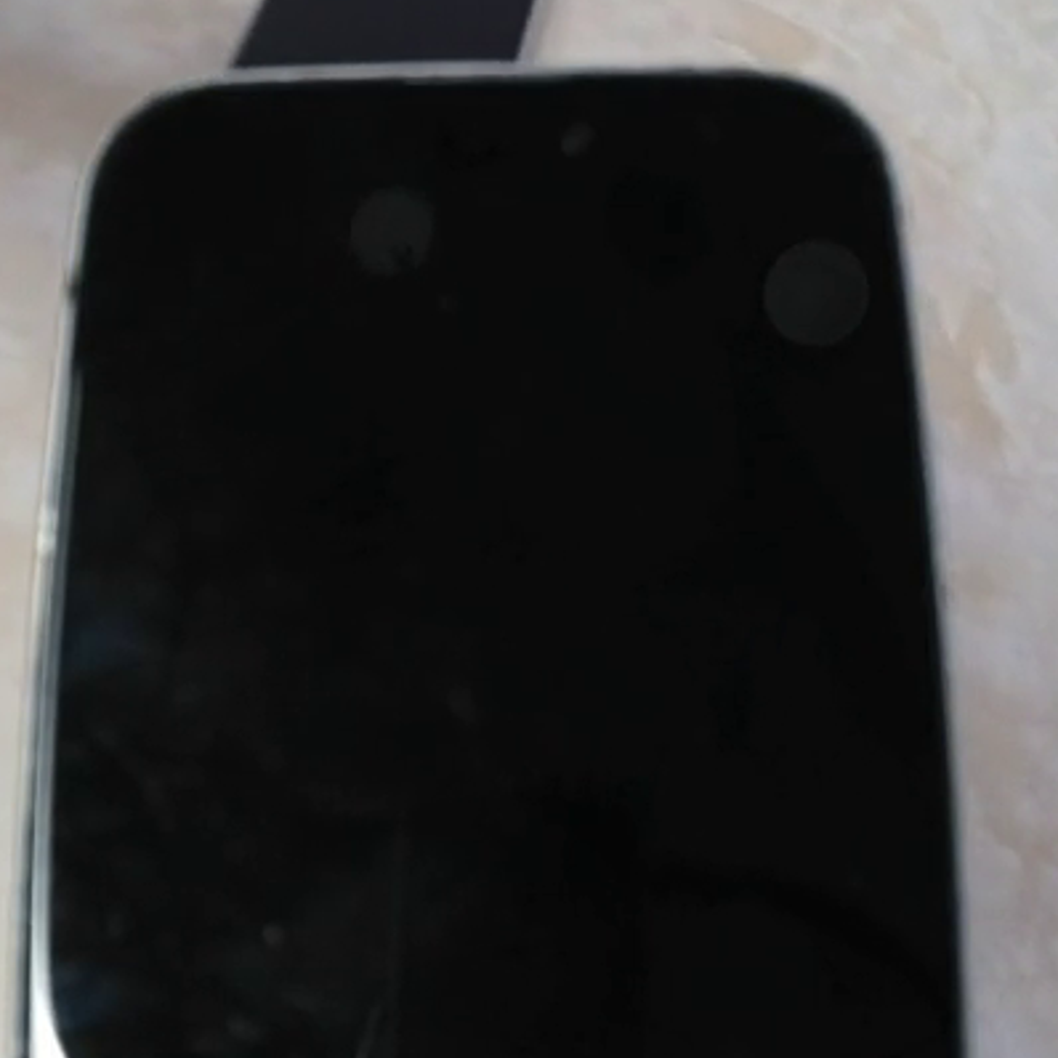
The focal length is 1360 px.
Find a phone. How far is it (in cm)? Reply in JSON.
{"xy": [493, 777], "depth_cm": 9.6}
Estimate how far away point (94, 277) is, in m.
0.108
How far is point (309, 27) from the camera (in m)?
0.338
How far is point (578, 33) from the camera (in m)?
0.362
